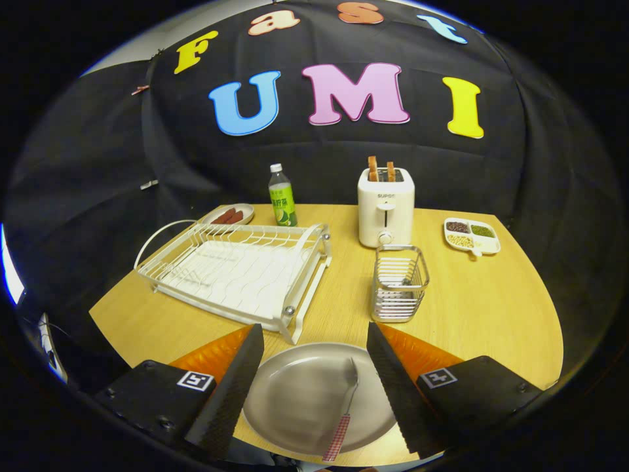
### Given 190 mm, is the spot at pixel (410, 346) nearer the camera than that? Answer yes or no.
Yes.

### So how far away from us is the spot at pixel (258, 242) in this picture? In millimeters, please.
~567 mm.

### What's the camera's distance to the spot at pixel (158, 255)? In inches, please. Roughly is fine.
~17 in.

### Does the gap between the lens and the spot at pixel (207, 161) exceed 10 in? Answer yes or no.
Yes.

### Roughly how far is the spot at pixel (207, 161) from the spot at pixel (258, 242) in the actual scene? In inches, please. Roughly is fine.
~22 in.

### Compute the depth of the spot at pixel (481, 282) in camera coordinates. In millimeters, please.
~334 mm.

